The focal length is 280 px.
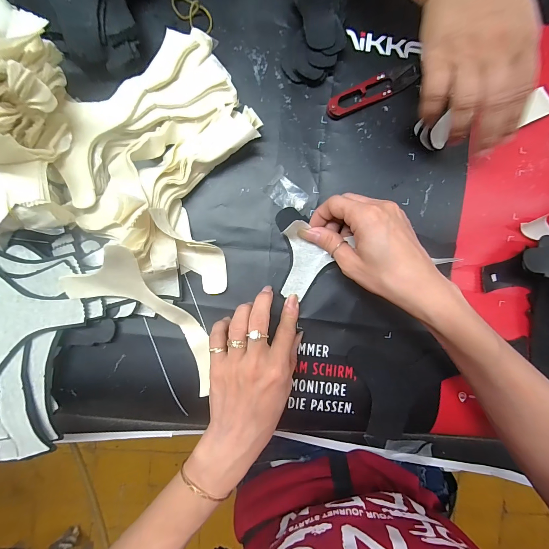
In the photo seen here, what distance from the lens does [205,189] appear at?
284 mm

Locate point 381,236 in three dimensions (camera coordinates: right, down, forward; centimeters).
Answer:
(8.5, -3.0, 22.5)

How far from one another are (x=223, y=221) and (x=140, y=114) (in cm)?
11.6

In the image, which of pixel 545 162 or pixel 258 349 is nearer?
pixel 258 349

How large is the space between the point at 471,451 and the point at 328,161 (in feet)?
1.367

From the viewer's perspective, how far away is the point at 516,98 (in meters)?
0.215

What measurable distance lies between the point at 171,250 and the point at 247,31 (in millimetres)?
232

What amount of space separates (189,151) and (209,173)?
0.099 ft

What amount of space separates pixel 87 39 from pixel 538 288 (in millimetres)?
489

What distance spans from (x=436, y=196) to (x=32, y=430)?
0.454m

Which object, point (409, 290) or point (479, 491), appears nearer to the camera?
point (409, 290)

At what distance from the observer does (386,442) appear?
1.263 feet

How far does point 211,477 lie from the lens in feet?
0.772

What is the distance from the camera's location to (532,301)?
303mm

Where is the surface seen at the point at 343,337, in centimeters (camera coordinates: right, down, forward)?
(7.3, 6.6, 29.7)

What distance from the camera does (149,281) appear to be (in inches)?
10.74

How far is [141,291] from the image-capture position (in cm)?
25.5

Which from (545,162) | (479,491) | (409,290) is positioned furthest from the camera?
(479,491)

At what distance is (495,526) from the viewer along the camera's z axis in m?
1.068

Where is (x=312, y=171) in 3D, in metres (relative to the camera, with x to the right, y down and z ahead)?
(0.039, -0.105, 0.291)

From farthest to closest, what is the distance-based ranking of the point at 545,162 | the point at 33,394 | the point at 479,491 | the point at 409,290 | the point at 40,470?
the point at 479,491, the point at 40,470, the point at 545,162, the point at 33,394, the point at 409,290

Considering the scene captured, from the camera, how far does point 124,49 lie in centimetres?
25.0

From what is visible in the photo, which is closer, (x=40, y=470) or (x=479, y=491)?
(x=40, y=470)
